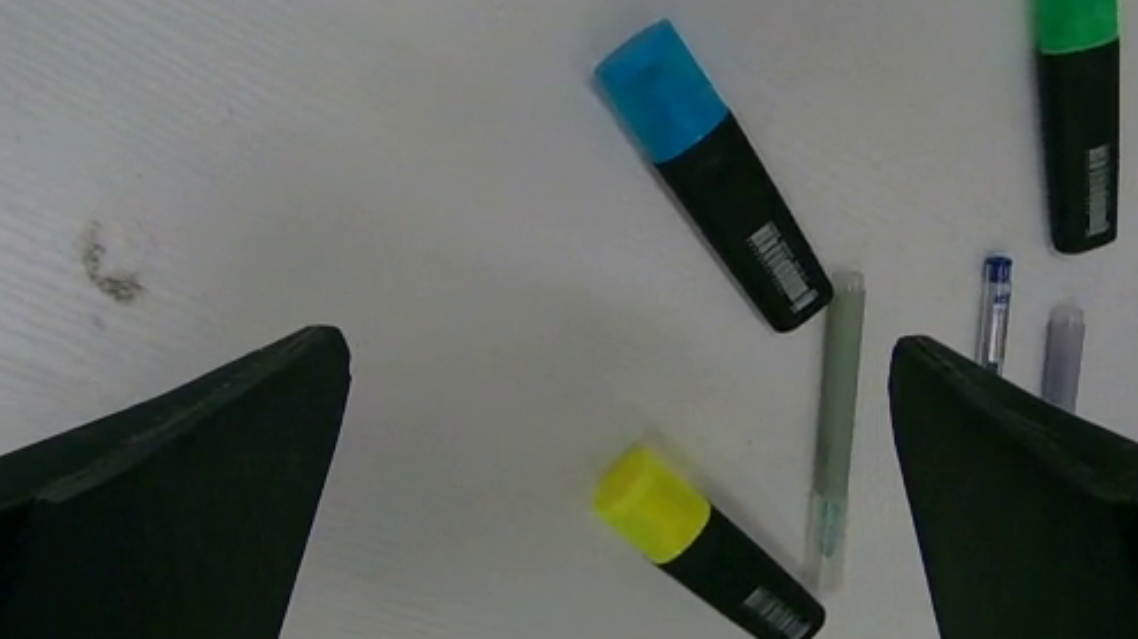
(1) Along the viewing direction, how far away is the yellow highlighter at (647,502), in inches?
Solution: About 11.0 inches from the camera.
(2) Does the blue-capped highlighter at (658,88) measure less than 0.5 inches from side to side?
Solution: no
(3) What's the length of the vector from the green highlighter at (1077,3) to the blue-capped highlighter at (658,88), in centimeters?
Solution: approx 14.0 centimeters
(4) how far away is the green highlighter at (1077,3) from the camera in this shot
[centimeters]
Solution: Somewhere near 28.0 centimeters.
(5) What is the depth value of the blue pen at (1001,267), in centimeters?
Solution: Approximately 31.1 centimeters.
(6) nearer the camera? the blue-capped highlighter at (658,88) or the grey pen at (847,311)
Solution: The blue-capped highlighter is nearer the lens.
